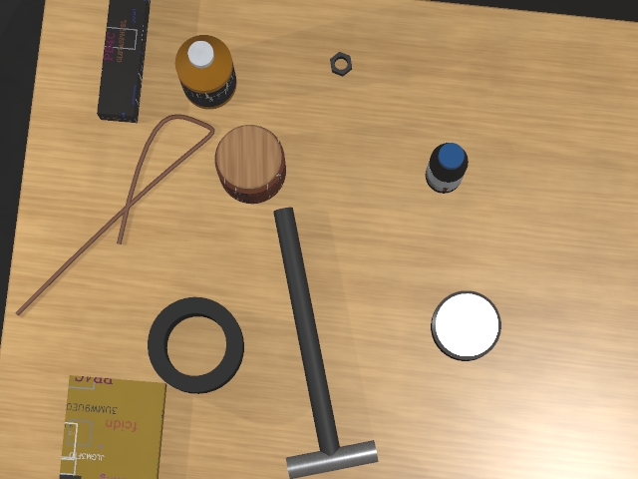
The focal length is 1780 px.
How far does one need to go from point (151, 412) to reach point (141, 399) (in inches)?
0.79

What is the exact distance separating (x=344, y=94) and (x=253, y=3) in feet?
0.54

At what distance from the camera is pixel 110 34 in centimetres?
221.2

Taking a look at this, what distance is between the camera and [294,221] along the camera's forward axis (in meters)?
2.20

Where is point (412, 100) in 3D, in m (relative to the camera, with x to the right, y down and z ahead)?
(0.118, -0.175, 2.241)

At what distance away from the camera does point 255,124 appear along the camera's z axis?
223.8 cm

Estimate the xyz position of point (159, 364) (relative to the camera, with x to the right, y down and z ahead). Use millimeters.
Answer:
(-194, 152, 2151)

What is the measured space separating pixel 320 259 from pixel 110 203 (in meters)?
0.27

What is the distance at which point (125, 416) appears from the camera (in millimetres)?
2170

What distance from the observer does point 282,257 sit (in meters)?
2.20

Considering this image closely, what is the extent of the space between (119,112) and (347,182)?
0.30 metres

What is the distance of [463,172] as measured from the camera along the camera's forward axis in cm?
212.3

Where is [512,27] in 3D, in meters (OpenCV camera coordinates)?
(0.246, -0.269, 2.252)

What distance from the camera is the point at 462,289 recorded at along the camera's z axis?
2.21 metres

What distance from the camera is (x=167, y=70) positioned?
224.7cm

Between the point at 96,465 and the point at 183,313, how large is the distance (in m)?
0.21

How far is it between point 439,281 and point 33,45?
112.9 cm

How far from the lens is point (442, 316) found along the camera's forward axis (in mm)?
2170
